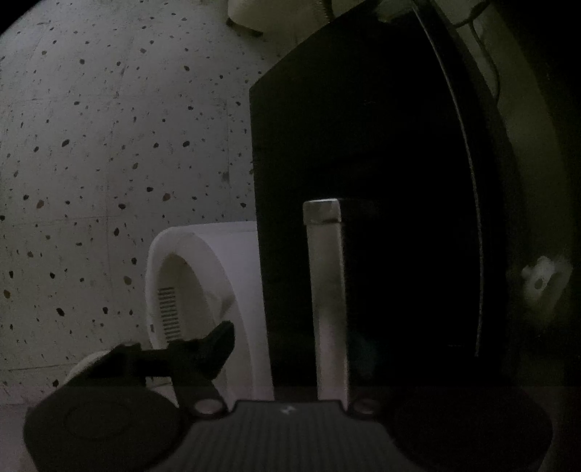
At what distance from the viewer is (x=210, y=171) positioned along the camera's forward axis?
616 millimetres

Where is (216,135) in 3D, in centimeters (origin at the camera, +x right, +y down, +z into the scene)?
(-19.6, -31.6, 61.9)

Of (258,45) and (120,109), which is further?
(258,45)

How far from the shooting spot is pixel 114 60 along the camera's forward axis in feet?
1.389

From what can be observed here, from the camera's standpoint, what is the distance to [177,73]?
53.5 cm

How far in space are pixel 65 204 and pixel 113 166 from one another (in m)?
0.137

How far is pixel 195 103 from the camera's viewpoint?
0.577m

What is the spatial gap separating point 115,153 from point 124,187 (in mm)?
87

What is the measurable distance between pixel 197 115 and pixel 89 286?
1.574 ft

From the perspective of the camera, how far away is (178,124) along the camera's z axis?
556 millimetres

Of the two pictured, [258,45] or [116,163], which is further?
[258,45]

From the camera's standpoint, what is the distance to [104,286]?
47.2 centimetres

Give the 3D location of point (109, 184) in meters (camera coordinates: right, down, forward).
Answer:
(-0.398, -0.162, 0.473)

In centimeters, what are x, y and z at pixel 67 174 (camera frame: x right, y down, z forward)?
(-48.2, -18.1, 40.6)

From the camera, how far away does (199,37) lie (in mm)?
550

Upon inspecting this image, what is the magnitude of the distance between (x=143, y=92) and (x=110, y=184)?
0.810ft

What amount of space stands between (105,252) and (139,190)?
6.11 inches

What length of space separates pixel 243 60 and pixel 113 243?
63.2 centimetres

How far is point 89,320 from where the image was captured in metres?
0.448

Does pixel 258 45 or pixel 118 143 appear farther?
pixel 258 45

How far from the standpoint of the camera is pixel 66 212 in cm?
41.4
